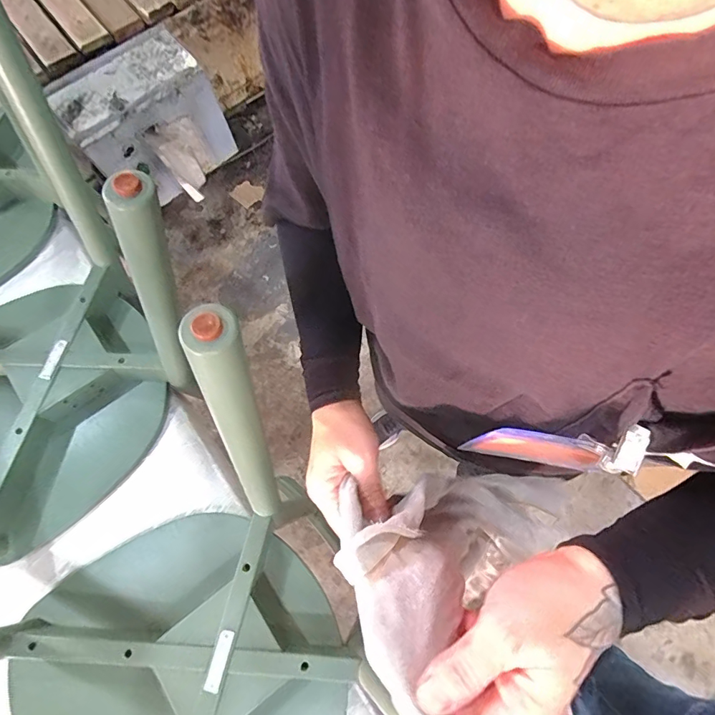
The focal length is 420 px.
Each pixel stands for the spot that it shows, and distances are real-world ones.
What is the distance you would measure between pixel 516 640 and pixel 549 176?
210 millimetres

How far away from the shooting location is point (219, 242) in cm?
161.3

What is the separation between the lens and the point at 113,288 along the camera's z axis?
29.73 inches

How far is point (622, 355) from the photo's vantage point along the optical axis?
0.599 ft

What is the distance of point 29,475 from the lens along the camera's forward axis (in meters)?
0.65

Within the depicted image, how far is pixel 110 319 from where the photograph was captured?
2.396 feet

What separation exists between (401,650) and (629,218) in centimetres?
24.2

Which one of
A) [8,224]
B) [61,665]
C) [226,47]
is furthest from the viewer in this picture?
[226,47]

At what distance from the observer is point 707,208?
0.14 m

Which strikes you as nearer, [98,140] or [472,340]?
[472,340]

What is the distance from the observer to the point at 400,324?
26.9 centimetres

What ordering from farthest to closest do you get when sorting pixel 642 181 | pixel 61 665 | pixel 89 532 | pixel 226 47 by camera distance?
pixel 226 47 > pixel 89 532 > pixel 61 665 > pixel 642 181

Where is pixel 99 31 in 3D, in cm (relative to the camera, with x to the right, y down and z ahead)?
(-72.2, -91.1, 118.6)

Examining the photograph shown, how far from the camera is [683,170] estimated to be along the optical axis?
5.52 inches

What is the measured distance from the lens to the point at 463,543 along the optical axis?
345mm

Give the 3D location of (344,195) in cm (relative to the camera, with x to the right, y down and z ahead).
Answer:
(-0.7, -9.7, 25.2)

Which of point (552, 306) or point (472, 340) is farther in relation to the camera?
point (472, 340)

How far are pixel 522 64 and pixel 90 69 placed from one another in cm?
144.6

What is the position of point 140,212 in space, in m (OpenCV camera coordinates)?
(-0.171, -0.115, 0.335)

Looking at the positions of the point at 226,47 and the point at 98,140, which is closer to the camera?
the point at 98,140

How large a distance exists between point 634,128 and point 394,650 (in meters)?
0.27

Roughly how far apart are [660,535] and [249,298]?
4.710 feet

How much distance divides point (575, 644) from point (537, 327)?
152 millimetres
